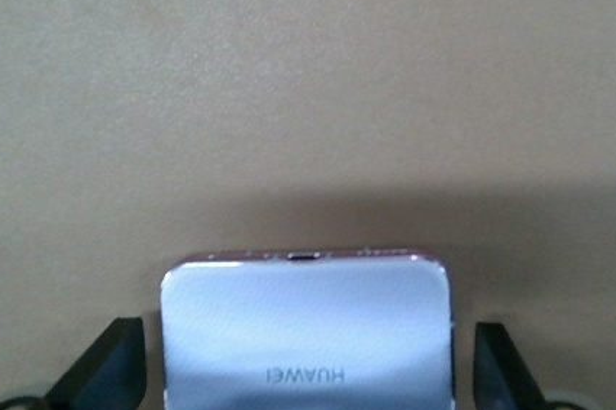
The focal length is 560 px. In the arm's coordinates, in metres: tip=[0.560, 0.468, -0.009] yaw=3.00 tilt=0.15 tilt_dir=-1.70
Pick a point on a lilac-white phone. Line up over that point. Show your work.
Lilac-white phone: pixel (303, 368)
Going straight down, the gripper lands at: (314, 335)
Offset right in the picture ~ -0.002 m
Offset up in the picture ~ 0.000 m
Picture right, in the arm's axes = (cos(yaw), sin(yaw)) = (cos(3.00), sin(3.00)) = (-0.990, 0.141)
Picture up, in the arm's axes = (-sin(yaw), cos(yaw)) = (-0.141, -0.990)
Move = offset right * picture right + offset up * picture up = -0.002 * (-0.990, 0.141) + 0.000 * (-0.141, -0.990) = (0.002, 0.000) m
Goal = tip + move = (0.560, 0.468) + (0.002, 0.000) = (0.562, 0.468) m
Distance to move = sqrt(0.002**2 + 0.000**2) = 0.002 m
Lined up to begin with (within 0.02 m)? 0.002 < 0.02, so yes
